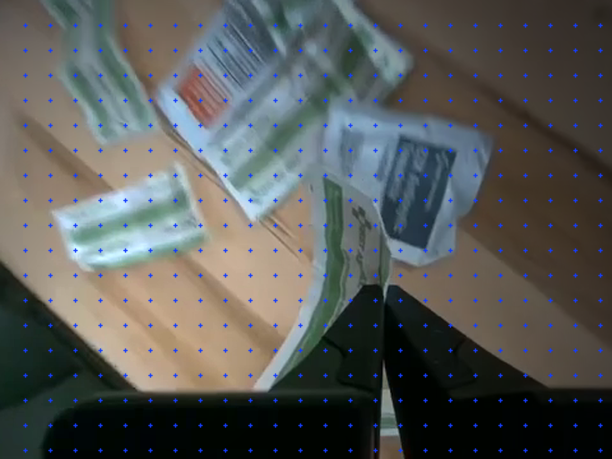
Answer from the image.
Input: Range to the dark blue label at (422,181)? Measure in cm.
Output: 13.6cm.
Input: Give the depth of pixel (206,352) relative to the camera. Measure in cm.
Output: 20.2cm.
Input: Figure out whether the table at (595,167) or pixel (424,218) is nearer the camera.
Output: The table at (595,167).
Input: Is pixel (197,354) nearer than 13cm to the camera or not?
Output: No.
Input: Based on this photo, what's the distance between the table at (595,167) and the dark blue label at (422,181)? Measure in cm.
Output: 5.1cm.
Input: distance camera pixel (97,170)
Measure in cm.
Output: 19.9cm.
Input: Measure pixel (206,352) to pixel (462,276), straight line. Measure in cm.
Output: 12.7cm.
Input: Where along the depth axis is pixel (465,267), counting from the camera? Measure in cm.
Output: 13.8cm.
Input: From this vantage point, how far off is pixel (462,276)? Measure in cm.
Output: 13.9cm.
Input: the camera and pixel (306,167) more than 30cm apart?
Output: No.
